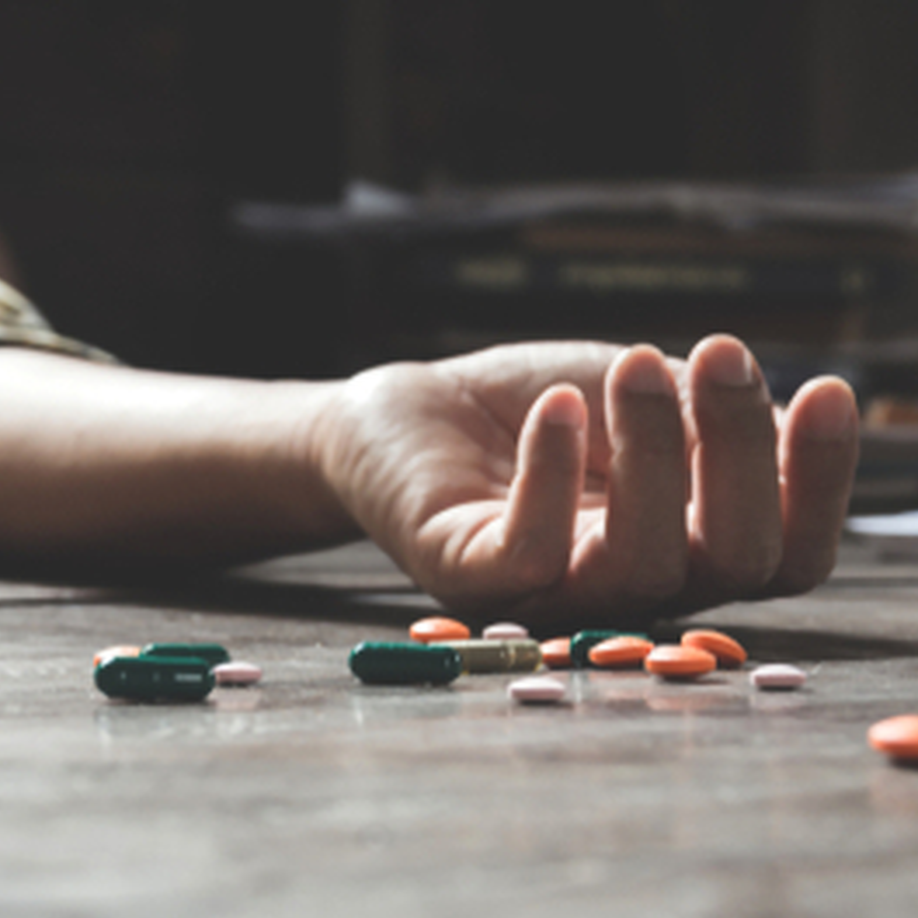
(1) So which is further, pixel (5, 519) or the green capsule at (154, 679)?
Solution: Pixel (5, 519)
(2) Depth estimate for pixel (620, 603), please.
Solution: 18.5 inches
(3) Find the depth of pixel (554, 460).
Solution: 17.8 inches
(4) What is the true 3D distance from pixel (210, 471) to the green capsule at (154, 679)?
Solution: 7.3 inches
(5) Compute the depth of pixel (210, 471) in camera coordinates.
Solution: 22.6 inches
(6) Quick check: how far is pixel (620, 603) from pixel (554, 460)?
Solution: 1.5 inches
